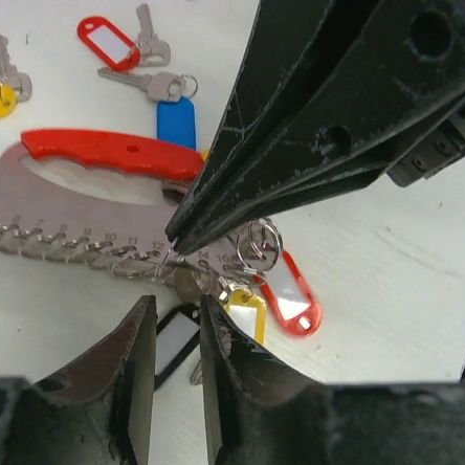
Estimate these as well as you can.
1. A sideways reach starts at the red-tagged key at (96, 31) and ends at the blue-tagged key at (175, 117). Which image direction is that, left or right?
A. left
B. right
B
2. Were this image turned on its side counterclockwise, would the red-tagged key at (96, 31) be shown above or below the blue-tagged key at (175, 117)?
A. below
B. above
A
3. Scrolling through this picture from its upper end, which of the blue-tagged key at (175, 117) or the red-tagged key at (96, 31) do you come across first?
A. the red-tagged key
B. the blue-tagged key
A
